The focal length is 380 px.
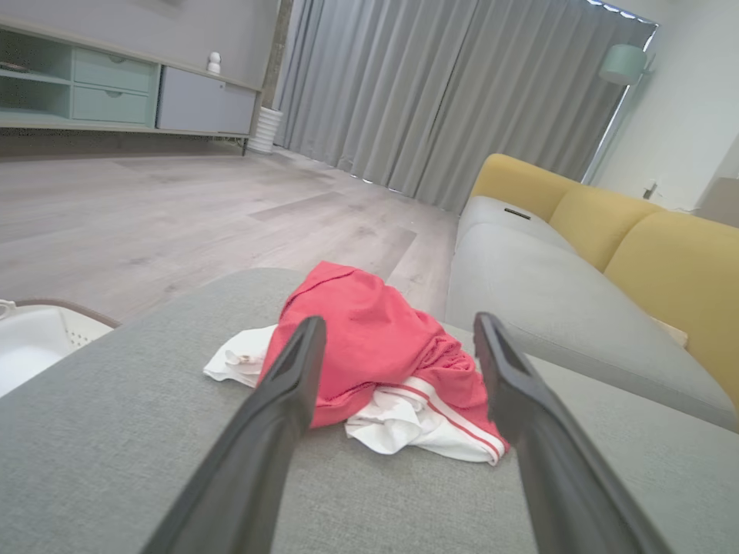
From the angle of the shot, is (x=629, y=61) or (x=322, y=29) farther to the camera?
(x=322, y=29)

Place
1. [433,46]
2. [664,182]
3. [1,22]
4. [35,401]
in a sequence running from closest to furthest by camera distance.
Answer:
[35,401], [1,22], [664,182], [433,46]

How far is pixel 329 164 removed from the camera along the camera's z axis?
12.887 feet

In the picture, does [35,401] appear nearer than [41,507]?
No

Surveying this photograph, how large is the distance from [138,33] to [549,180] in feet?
8.88

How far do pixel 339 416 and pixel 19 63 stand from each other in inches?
77.14

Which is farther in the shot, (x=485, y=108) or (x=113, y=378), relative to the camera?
(x=485, y=108)

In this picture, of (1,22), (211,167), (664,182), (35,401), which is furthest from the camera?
(211,167)

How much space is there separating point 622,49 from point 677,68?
1.613 feet

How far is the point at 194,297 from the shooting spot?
0.43 metres

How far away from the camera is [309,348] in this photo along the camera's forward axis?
92 mm

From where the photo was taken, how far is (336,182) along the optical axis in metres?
3.23

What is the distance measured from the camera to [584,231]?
1.95 meters

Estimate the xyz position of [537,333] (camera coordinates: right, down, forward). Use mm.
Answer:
(321, 108, 692)

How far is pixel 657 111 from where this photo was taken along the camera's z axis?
2.36m

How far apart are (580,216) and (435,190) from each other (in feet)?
6.02

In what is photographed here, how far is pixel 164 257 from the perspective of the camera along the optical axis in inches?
47.63

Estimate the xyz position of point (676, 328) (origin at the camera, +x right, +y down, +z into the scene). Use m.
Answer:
(0.884, 0.146, 1.000)

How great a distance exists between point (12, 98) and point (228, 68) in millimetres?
1724

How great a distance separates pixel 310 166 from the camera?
351.4 centimetres

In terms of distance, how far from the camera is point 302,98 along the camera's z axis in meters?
3.81

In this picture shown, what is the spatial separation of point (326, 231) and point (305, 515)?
5.805 ft

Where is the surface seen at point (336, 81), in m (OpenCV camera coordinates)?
(-0.314, -1.869, 3.696)
